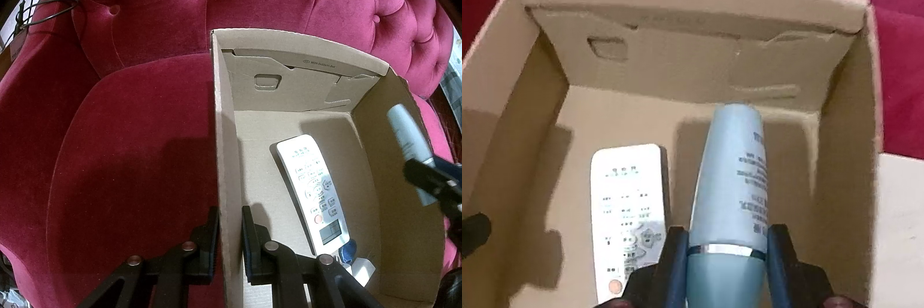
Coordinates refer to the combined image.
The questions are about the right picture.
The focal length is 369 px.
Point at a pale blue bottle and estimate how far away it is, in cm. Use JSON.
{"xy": [734, 180], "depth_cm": 11.9}
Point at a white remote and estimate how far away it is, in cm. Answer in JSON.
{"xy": [630, 206], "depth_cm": 21.6}
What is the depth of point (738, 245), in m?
0.108
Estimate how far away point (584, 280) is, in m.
0.218
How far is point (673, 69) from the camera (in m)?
0.245
